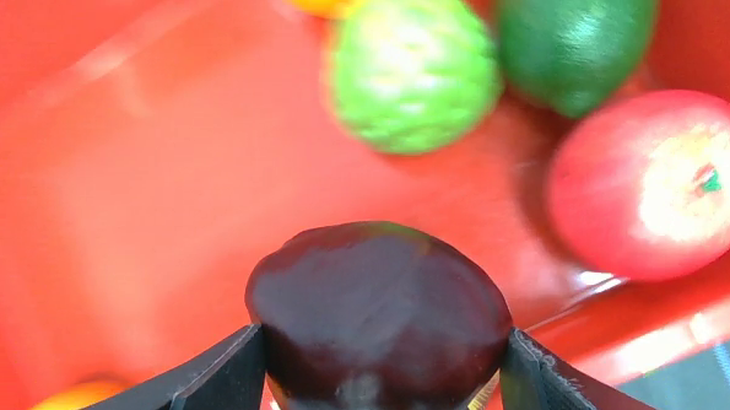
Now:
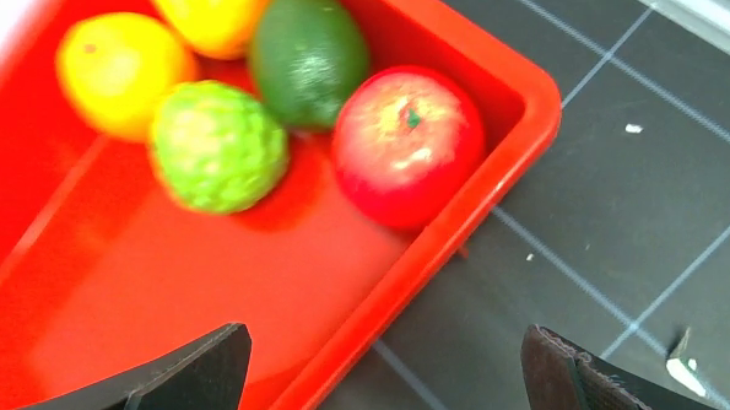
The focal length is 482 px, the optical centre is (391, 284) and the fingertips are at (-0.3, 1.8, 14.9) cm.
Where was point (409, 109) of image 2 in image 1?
[713, 171]
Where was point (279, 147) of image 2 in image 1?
[488, 106]
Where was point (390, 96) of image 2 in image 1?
[698, 142]
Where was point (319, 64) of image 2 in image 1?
[602, 41]
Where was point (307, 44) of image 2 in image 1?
[605, 12]
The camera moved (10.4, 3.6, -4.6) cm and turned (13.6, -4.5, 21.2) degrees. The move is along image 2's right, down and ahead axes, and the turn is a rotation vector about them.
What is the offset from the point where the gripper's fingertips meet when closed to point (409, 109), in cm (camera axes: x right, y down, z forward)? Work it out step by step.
In image 1: (713, 171)
Lens distortion: small
With the camera's turn undone = (713, 171) rotated by (-13.6, 4.5, -21.2) degrees = (707, 168)
Parallax in x = 707 - 409 = 298 px
Pixels from centre = 707 - 391 = 316 px
Depth = (focal length * move right - pixels from centre * move ahead) / parallax = (482 * 10.4 - 316 * (-4.6)) / 298 = (5012.8 - (-1453.6)) / 298 = 6466.4 / 298 = 21.7 cm
Right of the camera = (x - centre x) * depth / focal length = (409 - 391) * 21.7 / 482 = 0.8 cm
Down from the camera = (y - centre y) * depth / focal length = (109 - 284) * 21.7 / 482 = -7.9 cm
From the fingertips = (right, down, depth) - fingertips = (0.8, -7.9, 21.7) - (-0.3, 1.8, 14.9) = (1.1, -9.7, 6.8) cm
Between the fingers? no
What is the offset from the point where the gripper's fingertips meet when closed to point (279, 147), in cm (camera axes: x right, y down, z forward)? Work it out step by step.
In image 1: (488, 106)
Lens distortion: small
With the camera's turn undone = (488, 106) rotated by (-13.6, 4.5, -21.2) degrees = (472, 196)
Parallax in x = 472 - 279 = 193 px
Pixels from centre = 472 - 391 = 81 px
Depth = (focal length * move right - pixels from centre * move ahead) / parallax = (482 * 10.4 - 81 * (-4.6)) / 193 = (5012.8 - (-372.6)) / 193 = 5385.4 / 193 = 27.9 cm
Right of the camera = (x - centre x) * depth / focal length = (279 - 391) * 27.9 / 482 = -6.5 cm
Down from the camera = (y - centre y) * depth / focal length = (147 - 284) * 27.9 / 482 = -7.9 cm
From the fingertips = (right, down, depth) - fingertips = (-6.5, -7.9, 27.9) - (-0.3, 1.8, 14.9) = (-6.2, -9.7, 13.0) cm
Between the fingers? no
